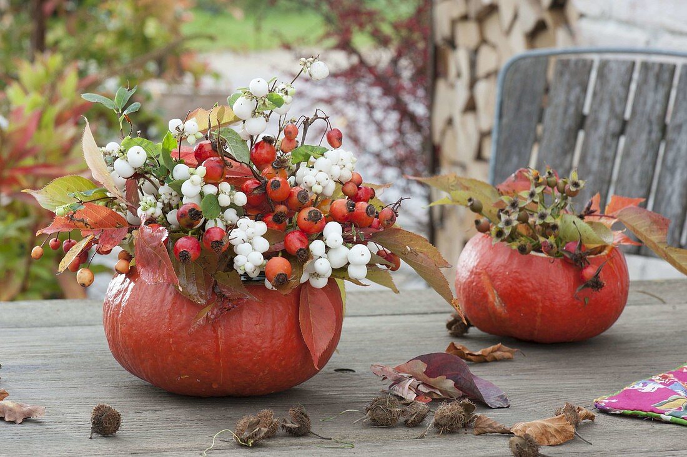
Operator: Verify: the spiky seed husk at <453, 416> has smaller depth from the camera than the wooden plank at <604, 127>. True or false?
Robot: True.
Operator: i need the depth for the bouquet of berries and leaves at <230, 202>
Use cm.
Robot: 84.3 cm.
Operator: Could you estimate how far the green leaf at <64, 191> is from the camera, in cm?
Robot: 87.7 cm.
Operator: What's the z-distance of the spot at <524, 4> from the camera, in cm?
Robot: 203.5 cm.
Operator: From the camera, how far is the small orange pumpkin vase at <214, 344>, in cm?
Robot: 87.1 cm.
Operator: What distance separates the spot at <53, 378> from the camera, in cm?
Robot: 95.1 cm.
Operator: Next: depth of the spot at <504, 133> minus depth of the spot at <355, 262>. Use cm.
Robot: 88.6 cm.
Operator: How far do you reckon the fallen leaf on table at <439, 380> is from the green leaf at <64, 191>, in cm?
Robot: 30.2 cm.
